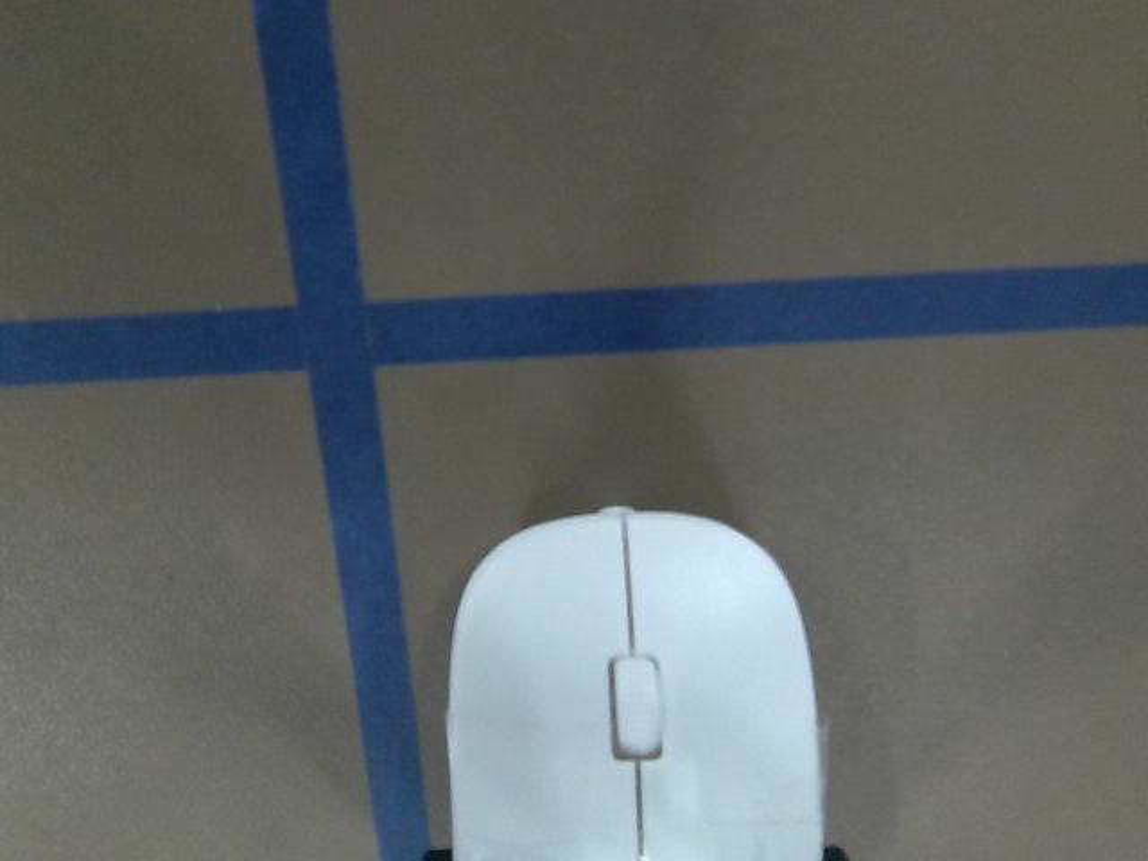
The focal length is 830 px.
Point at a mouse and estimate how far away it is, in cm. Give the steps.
Pixel: (632, 704)
Edges: (449, 683), (811, 683)
Span in the image = 811 - 449 = 362 px
Physical span ≈ 5.2 cm
Distance from the camera = focal length × physical span / span in the image = 830 × 5.2 / 362 = 11.9 cm
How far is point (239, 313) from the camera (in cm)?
12.6
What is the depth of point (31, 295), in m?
0.12
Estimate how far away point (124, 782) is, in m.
0.15
